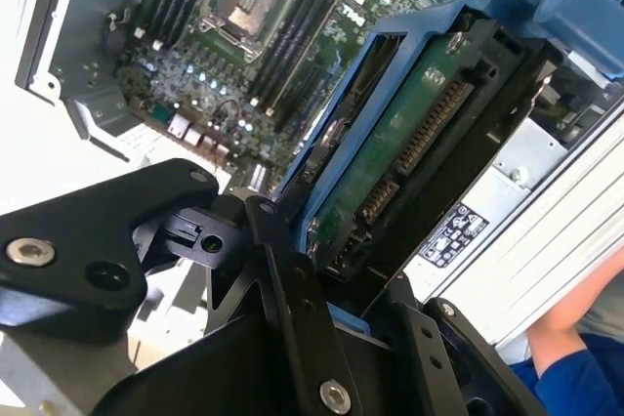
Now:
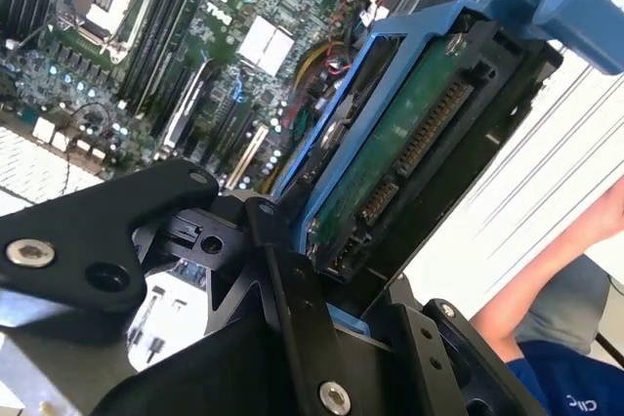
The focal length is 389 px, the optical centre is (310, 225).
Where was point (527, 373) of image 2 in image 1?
[591, 363]
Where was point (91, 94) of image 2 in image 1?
[222, 91]
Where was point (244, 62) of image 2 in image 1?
hidden
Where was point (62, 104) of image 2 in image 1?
[194, 102]
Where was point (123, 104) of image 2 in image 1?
[255, 101]
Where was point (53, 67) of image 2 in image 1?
[190, 66]
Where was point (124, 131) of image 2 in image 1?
[249, 127]
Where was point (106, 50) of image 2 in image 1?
[242, 49]
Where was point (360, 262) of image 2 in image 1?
moved
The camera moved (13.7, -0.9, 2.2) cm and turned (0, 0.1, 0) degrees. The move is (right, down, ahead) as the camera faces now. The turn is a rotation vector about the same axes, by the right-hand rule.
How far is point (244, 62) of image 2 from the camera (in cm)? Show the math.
In image 1: hidden, so can't triangulate
Depth ≈ 40.0 cm
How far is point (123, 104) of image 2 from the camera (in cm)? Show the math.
In image 1: (255, 101)
Lens distortion: small
Corrected for the turn = (255, 101) rotated by (0, -0.1, 0) degrees = (254, 101)
Parallax in x = 254 − 123 = 131 px
Pixels from centre = 254 − 310 = -56 px
Depth = (focal length × move right − pixels from centre × move ahead) ÷ parallax = (389 × 13.7 − (-56) × 2.2) ÷ 131 = (5329.3 − (-123.2)) ÷ 131 = 5452.5 ÷ 131 = 41.6 cm
